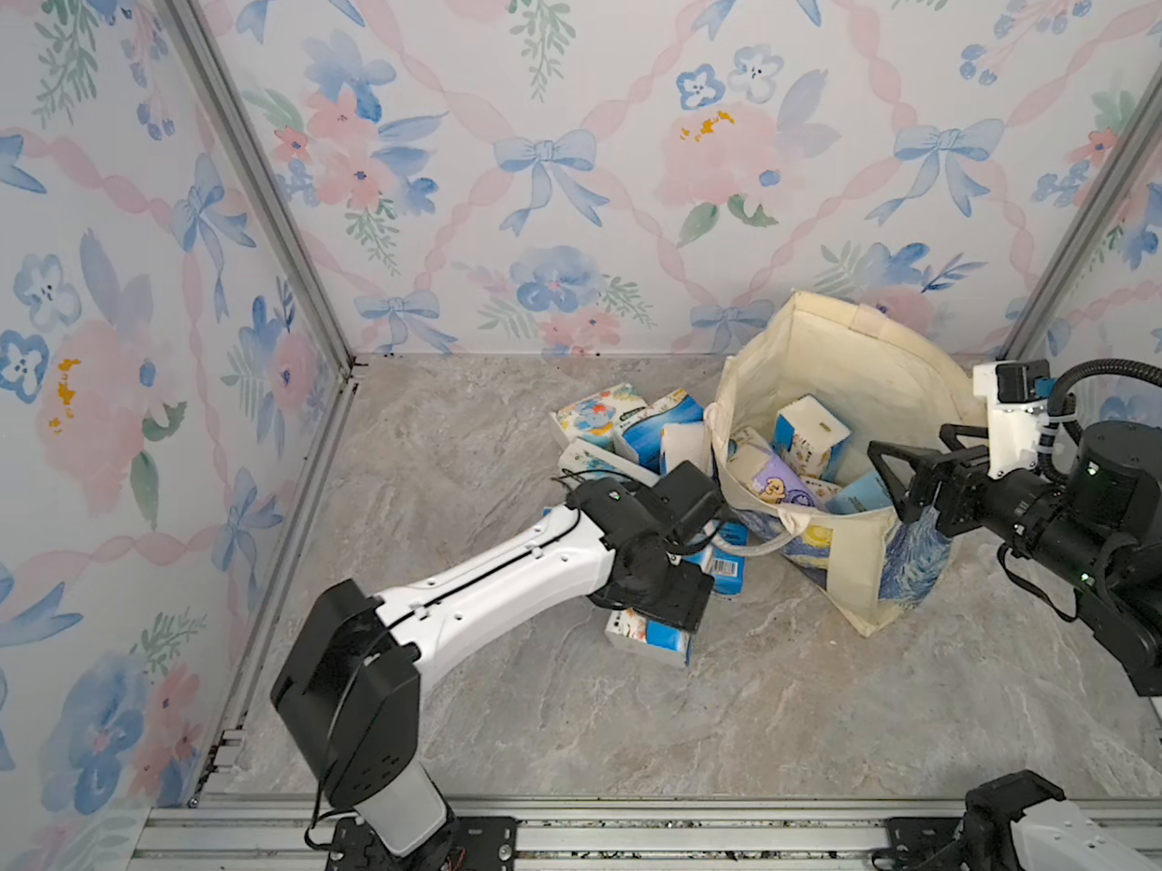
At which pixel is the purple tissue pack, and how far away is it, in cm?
(781, 483), 82.2 cm
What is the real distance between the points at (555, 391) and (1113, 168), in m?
0.882
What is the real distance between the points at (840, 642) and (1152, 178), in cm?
75.1
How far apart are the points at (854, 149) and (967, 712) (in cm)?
76.1
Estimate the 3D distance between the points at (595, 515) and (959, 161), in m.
0.789
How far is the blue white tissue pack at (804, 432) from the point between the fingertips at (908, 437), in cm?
32.4
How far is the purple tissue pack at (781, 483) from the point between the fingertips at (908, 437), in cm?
19.6
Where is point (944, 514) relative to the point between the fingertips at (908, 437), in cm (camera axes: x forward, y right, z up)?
-8.5, -0.3, -6.2
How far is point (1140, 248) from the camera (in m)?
0.960
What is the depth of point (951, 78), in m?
0.906
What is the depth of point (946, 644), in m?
0.914
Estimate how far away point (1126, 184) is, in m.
0.974
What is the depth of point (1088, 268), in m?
1.066
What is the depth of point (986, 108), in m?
0.933
